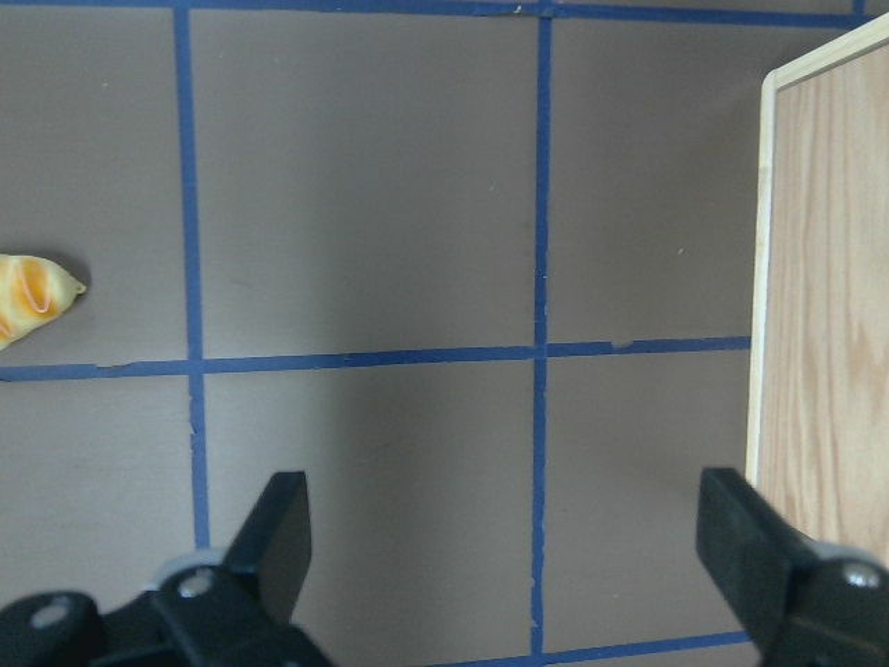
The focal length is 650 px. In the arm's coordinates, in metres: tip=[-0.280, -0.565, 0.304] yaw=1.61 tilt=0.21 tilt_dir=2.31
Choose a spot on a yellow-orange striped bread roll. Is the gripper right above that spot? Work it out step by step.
Yellow-orange striped bread roll: pixel (38, 291)
Spot straight below the gripper: (413, 356)
Error right in the image ≈ -0.229 m
Error up in the image ≈ 0.051 m
Image right, in the arm's axes = (cos(yaw), sin(yaw)) = (cos(1.61), sin(1.61)) = (-0.039, 0.999)
Image up, in the arm's axes = (-sin(yaw), cos(yaw)) = (-0.999, -0.039)
Move = error right · image right + error up · image up = -0.229 · (-0.039, 0.999) + 0.051 · (-0.999, -0.039) = (-0.042, -0.231) m
Goal = tip + move = (-0.280, -0.565) + (-0.042, -0.231) = (-0.322, -0.796) m
Distance to move = √((-0.042)² + (-0.231)²) = 0.235 m
Lined up (within 0.02 m)? 0.235 ≥ 0.02, so no
